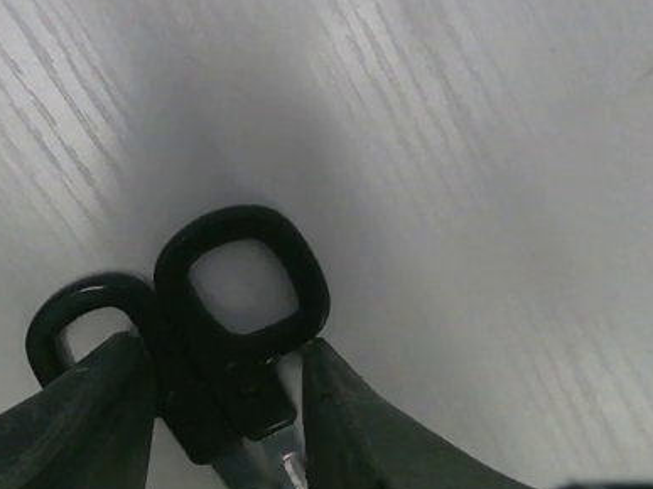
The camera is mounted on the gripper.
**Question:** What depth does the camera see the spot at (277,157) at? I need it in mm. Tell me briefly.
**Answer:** Maybe 139 mm.

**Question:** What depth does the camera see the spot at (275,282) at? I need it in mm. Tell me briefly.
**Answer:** Maybe 146 mm.

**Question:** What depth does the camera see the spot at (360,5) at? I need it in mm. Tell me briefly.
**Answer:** Maybe 133 mm.

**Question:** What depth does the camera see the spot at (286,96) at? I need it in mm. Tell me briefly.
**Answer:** Maybe 136 mm.

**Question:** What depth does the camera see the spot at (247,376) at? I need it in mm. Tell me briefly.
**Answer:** Maybe 149 mm.

